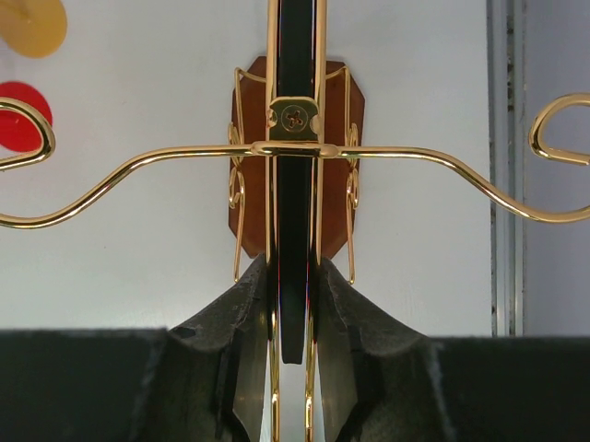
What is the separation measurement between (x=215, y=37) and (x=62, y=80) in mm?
174

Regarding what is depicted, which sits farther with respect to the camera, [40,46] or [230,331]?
[40,46]

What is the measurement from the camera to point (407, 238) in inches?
16.34

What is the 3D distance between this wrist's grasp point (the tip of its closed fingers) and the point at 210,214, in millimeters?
281

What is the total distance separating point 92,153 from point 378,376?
0.440 meters

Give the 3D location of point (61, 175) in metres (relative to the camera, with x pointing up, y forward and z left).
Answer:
(0.052, 0.405, 0.268)

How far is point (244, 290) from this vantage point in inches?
4.07

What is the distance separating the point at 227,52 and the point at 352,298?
1.182 feet

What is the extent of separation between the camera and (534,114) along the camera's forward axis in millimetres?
388

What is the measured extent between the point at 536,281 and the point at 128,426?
19.69 inches

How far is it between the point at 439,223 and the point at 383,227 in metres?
0.065

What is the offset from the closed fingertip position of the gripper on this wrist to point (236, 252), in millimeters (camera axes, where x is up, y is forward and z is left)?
(-20, 266, 69)

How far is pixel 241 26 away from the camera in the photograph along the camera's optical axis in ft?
1.241

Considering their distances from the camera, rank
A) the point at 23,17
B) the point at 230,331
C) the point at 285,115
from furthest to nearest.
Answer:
the point at 23,17, the point at 285,115, the point at 230,331

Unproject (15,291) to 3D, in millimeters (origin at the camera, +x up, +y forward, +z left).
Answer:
(-85, 428, 340)

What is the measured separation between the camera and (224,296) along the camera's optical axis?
100mm

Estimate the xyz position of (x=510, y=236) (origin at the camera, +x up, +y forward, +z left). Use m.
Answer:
(-0.018, 0.426, -0.253)

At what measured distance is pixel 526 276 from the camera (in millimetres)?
440

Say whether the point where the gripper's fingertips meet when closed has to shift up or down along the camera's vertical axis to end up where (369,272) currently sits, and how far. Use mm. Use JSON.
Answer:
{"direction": "down", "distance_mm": 43}

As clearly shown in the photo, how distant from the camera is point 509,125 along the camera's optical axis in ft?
1.311

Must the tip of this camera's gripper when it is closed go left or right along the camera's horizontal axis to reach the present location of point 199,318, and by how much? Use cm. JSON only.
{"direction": "left", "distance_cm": 2.1}

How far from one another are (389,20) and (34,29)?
1.229 ft

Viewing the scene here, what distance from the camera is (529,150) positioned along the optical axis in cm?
40.3

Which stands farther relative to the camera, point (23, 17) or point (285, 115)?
point (23, 17)

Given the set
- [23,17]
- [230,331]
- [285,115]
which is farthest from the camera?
[23,17]

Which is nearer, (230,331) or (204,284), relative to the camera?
(230,331)

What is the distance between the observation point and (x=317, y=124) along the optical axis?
0.111m
